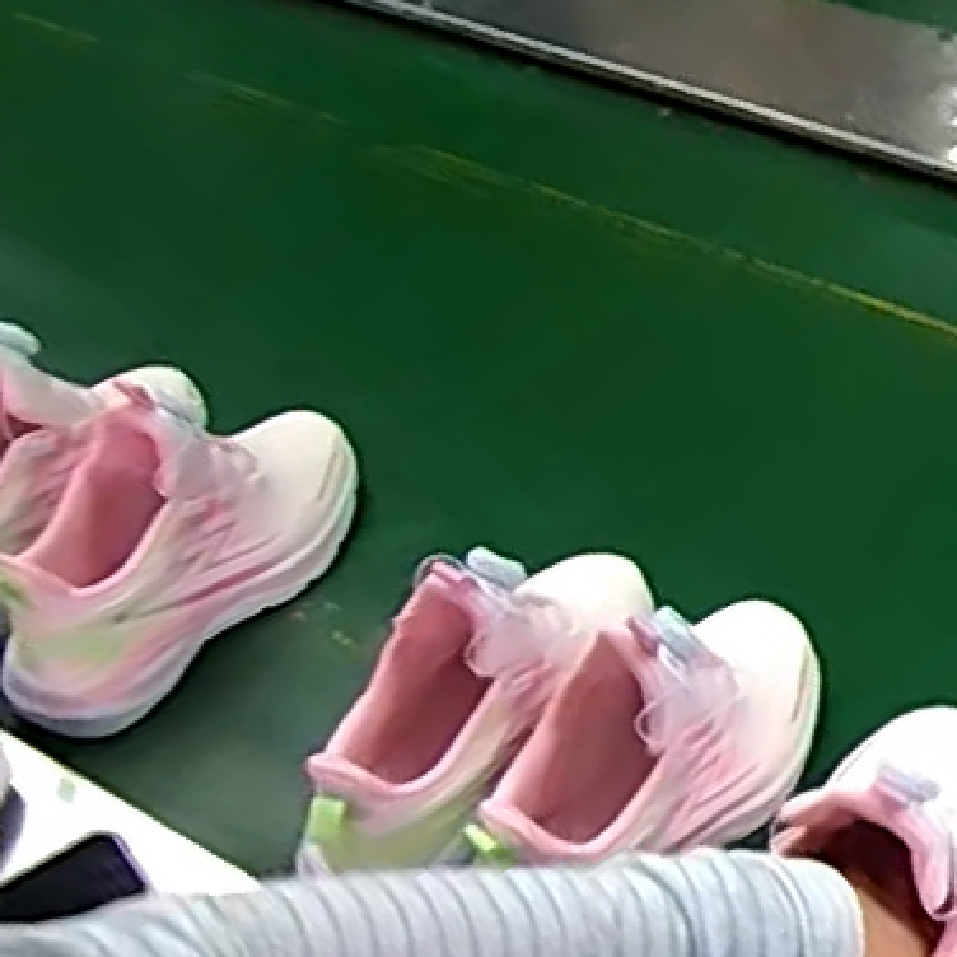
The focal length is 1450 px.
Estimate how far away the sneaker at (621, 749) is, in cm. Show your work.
Opposite edges: (481, 803), (806, 762)
Physical size across the line of sight ≈ 15.8 cm
Size in pixels = √((806 − 481)² + (803 − 762)²) = 328 px
Depth = focal length × physical size ÷ size in pixels = 1450 × 15.8 ÷ 328 = 69.8 cm
